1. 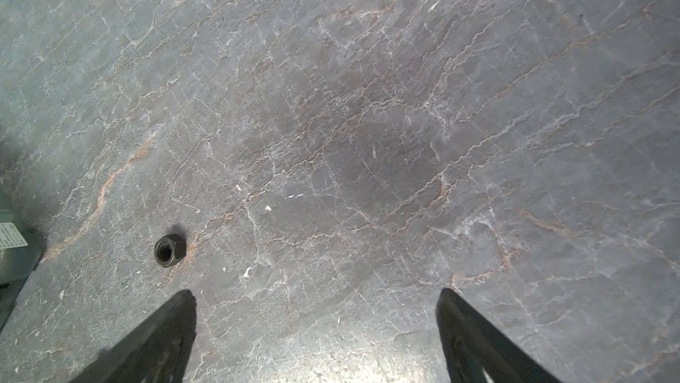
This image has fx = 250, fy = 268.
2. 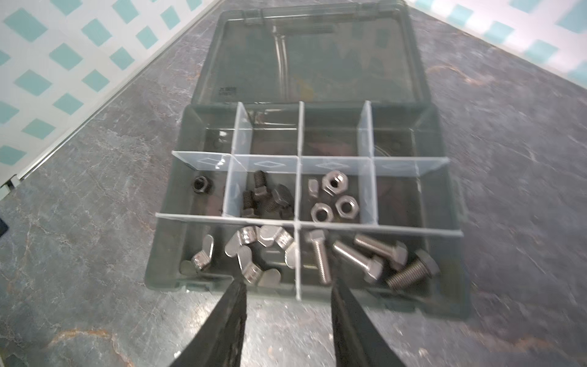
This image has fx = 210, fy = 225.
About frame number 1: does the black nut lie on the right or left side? left
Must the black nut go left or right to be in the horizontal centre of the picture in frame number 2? right
